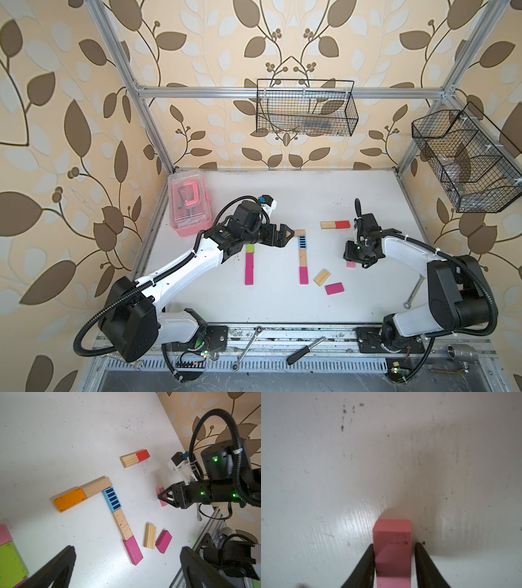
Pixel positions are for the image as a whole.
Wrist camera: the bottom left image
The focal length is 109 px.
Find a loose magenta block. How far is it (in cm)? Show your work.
Position in the image: (163, 541)
Endpoints: (158, 550), (168, 531)
Size in pixels = √((168 − 158)² + (550 − 531)²) = 21 px
Physical size ≈ 6.2 cm
Distance = focal length × physical size ÷ size in pixels = 109 × 6.2 ÷ 21 = 32.2 cm
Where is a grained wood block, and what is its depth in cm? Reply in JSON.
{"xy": [129, 460], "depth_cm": 34.6}
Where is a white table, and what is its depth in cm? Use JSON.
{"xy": [40, 442], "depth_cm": 24.5}
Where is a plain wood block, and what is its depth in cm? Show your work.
Position in the image: (97, 486)
Endpoints: (84, 493), (110, 480)
Size in pixels = √((110 − 84)² + (493 − 480)²) = 29 px
Physical size ≈ 7.1 cm
Distance = focal length × physical size ÷ size in pixels = 109 × 7.1 ÷ 29 = 26.7 cm
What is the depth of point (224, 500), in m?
0.25
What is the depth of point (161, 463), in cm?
44.8
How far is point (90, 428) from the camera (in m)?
0.32
